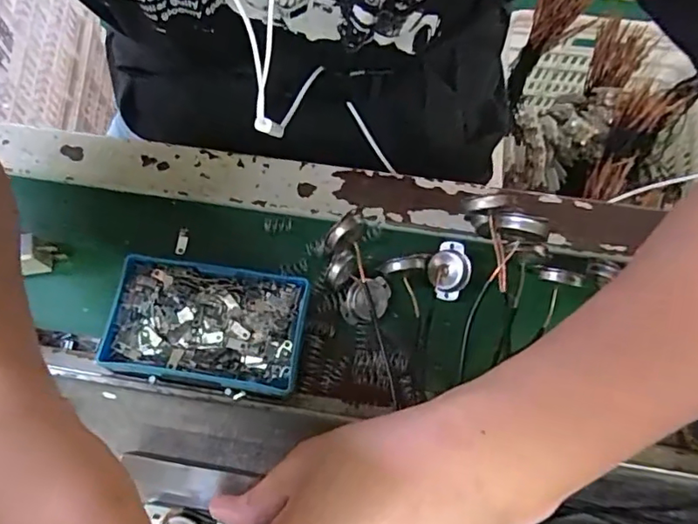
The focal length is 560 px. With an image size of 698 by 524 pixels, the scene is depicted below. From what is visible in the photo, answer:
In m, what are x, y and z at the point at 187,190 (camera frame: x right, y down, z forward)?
(-0.111, -0.049, 0.373)

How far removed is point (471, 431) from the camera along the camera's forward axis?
0.202m

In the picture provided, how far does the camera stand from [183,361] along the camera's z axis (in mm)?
325

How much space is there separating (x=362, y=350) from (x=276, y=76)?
18.1 cm

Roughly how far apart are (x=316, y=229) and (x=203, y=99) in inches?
4.69

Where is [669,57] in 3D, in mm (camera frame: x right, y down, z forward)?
(530, -340, 972)

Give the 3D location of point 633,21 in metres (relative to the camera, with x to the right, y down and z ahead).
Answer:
(0.447, -0.380, 0.919)

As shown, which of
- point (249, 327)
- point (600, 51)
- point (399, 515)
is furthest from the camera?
point (600, 51)

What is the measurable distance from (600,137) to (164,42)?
2.669ft

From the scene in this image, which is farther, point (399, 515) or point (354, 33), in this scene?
point (354, 33)

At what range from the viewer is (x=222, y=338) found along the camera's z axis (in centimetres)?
33.2

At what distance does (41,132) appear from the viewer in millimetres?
380

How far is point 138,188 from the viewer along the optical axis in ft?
1.219

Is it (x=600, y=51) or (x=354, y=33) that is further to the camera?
(x=600, y=51)

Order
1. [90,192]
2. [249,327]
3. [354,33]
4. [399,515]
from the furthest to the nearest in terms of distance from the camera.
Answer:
[90,192]
[249,327]
[354,33]
[399,515]

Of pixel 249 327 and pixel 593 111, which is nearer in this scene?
pixel 249 327

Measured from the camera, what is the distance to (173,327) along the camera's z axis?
0.329 meters

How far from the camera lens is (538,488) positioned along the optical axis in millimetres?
205

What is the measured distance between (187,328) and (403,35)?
0.206m

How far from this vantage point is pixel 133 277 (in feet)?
1.092

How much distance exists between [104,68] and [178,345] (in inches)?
31.95

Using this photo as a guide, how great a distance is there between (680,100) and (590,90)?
12.6 cm

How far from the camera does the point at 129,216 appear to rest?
36.6 cm
